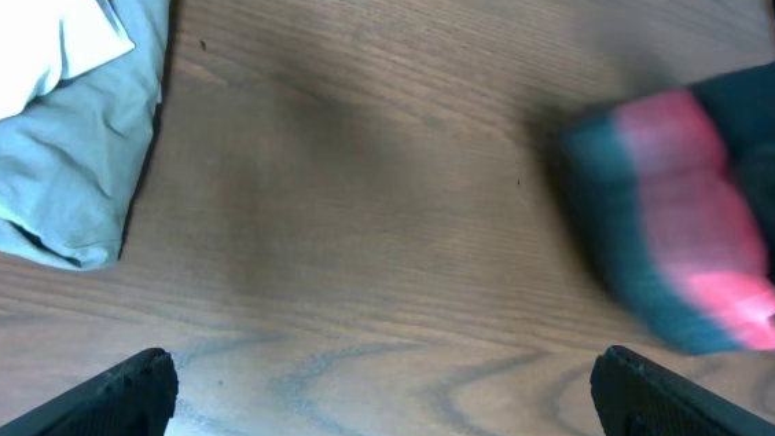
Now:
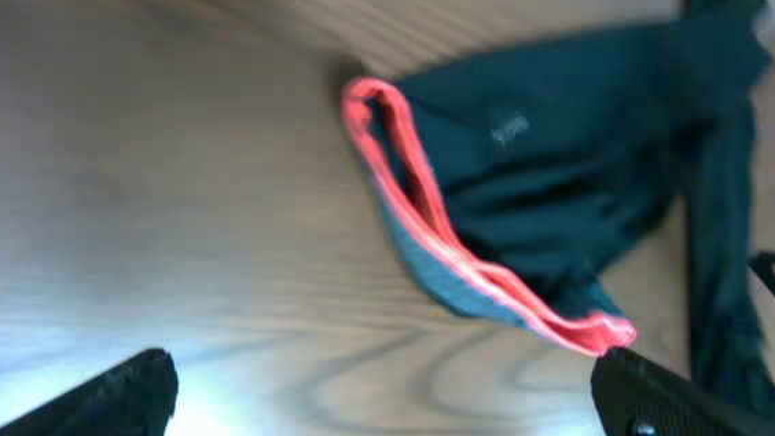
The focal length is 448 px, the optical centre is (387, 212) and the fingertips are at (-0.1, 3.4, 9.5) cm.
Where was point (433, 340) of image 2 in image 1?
[556, 360]
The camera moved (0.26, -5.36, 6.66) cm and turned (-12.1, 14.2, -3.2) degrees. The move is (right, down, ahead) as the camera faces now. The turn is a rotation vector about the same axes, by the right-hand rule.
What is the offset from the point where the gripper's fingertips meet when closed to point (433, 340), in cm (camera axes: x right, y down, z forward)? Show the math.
In image 1: (556, 360)
Lens distortion: small
Without the rotation = (556, 360) rotated by (12.1, -14.2, 3.2) degrees = (428, 260)
Disparity in y = 260 − 340 = -80 px
Pixels from centre = 260 − 212 = 48 px
Depth = (focal length × move down − pixels from centre × move ahead) / disparity = (448 × (-5.36) − 48 × 6.66) / (-80) = (-2401.28 − 319.68) / (-80) = -2720.96 / (-80) = 34.0 cm
Right of the camera = (x − centre x) × depth / focal length = (433 − 387) × 34.0 / 448 = 3.5 cm
Down from the camera = (y − centre y) × depth / focal length = (340 − 212) × 34.0 / 448 = 9.7 cm
From the fingertips = (right, down, depth) − fingertips = (3.5, 9.7, 34.0) − (-0.1, 3.4, 9.5) = (3.6, 6.3, 24.5) cm
Would the fingertips close on that exact spot? no
